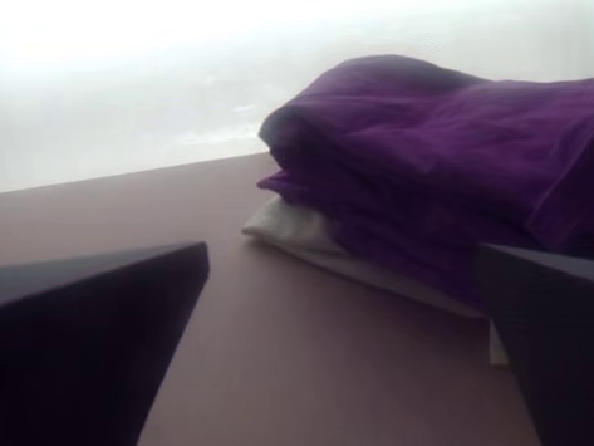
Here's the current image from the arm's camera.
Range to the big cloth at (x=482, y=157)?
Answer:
~20.5 cm
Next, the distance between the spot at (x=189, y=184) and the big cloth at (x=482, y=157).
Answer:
~39.0 cm
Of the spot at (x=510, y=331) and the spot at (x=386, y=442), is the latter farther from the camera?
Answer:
Yes
